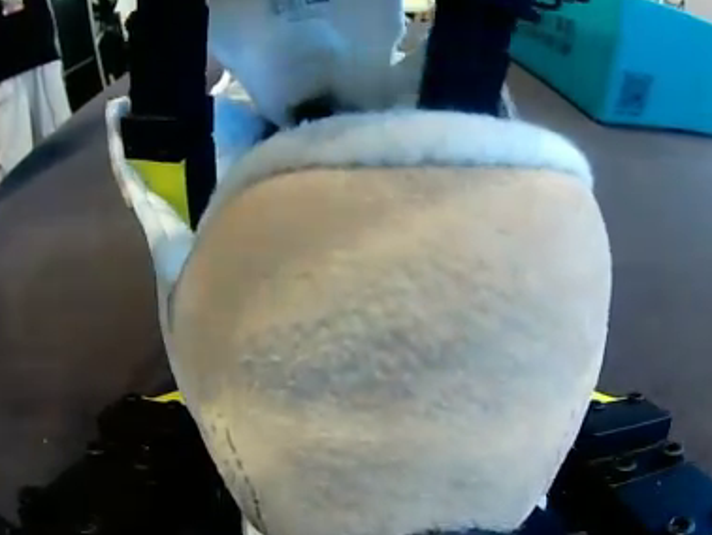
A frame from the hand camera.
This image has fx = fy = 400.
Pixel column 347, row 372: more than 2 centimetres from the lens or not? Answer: Yes.
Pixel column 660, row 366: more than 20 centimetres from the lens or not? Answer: No.
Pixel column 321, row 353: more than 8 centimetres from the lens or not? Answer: No.
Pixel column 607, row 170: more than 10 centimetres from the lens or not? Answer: Yes.
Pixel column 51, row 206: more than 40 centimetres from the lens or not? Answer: No.
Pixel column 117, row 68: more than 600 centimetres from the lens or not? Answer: No.
